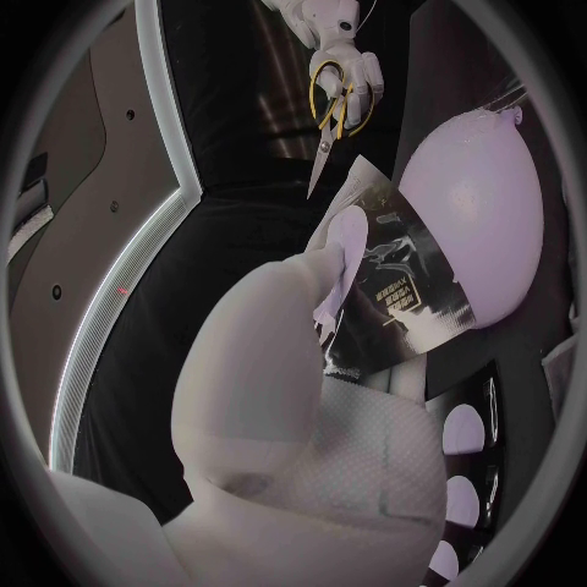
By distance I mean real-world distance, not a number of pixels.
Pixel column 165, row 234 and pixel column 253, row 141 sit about 100.7 centimeters from each other.
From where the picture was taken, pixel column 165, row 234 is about 120.3 centimeters away.
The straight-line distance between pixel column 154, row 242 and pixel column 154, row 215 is 18.7 centimeters.
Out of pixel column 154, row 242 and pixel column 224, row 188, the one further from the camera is pixel column 224, row 188.
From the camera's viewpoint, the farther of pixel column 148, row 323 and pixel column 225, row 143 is pixel column 225, row 143.
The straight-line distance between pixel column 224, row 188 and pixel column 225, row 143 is 38.7 centimeters.
